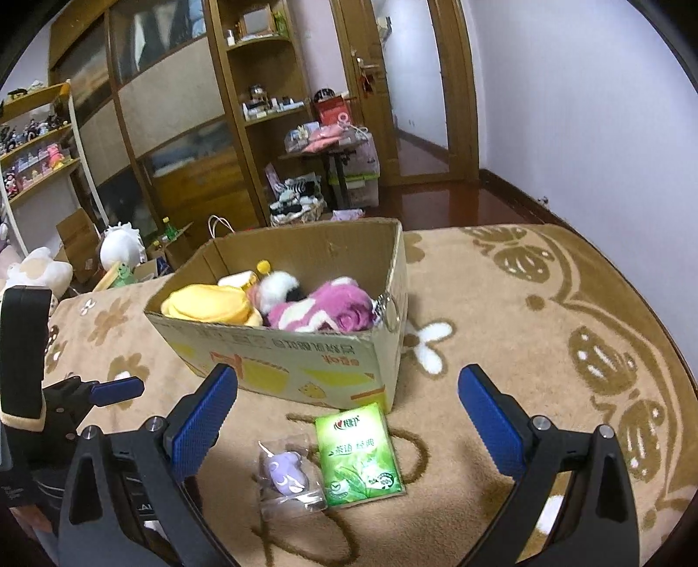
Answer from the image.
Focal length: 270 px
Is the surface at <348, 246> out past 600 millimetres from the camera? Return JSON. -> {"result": false}
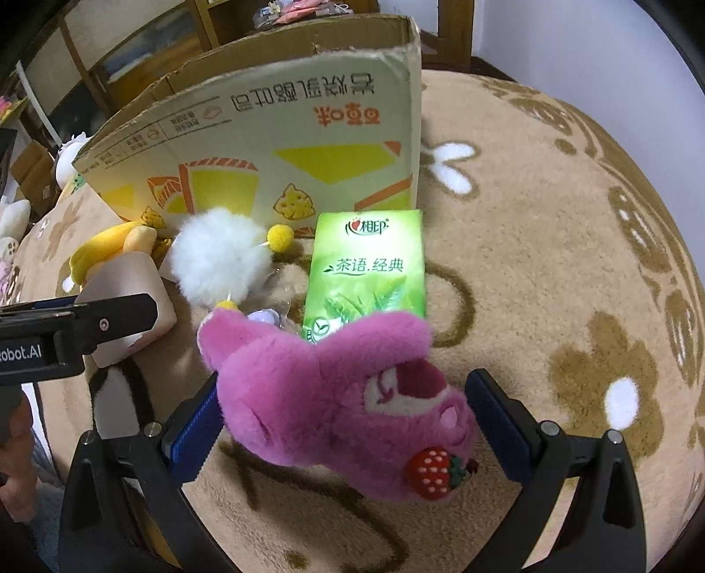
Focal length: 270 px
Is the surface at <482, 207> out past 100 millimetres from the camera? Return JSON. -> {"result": true}
